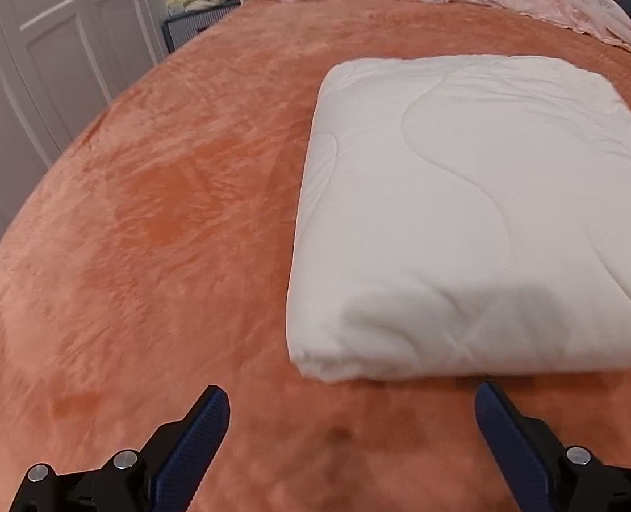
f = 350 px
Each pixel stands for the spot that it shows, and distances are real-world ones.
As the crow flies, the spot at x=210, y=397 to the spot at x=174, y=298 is 14.5 cm.
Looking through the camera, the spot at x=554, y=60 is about 21.2 cm away.
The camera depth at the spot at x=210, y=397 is 10.2 cm.
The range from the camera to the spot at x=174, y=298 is 23.1 cm.
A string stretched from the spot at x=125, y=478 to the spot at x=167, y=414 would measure 13.3 cm.
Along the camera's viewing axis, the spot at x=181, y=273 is 24.5 cm out.
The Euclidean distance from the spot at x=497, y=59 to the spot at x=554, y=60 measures 6.1 cm.
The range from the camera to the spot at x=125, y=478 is 6.1 cm.
